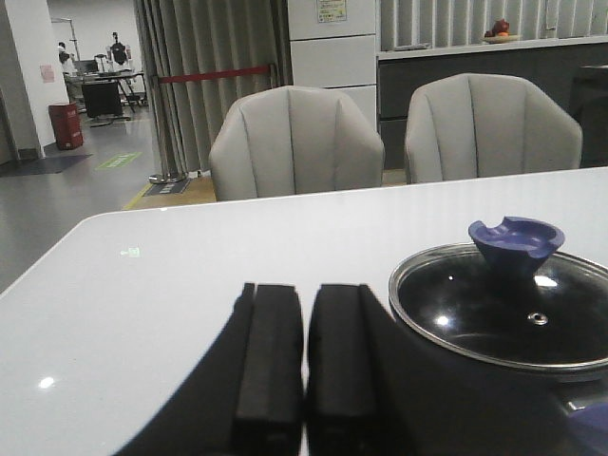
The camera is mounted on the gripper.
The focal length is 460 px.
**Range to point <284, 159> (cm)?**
136.9 cm.

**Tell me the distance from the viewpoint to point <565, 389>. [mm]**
260 mm.

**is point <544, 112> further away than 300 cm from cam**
No.

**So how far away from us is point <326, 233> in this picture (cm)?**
70.7 cm.

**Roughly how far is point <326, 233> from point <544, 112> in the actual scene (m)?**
0.911 m.

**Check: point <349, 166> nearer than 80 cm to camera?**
No.

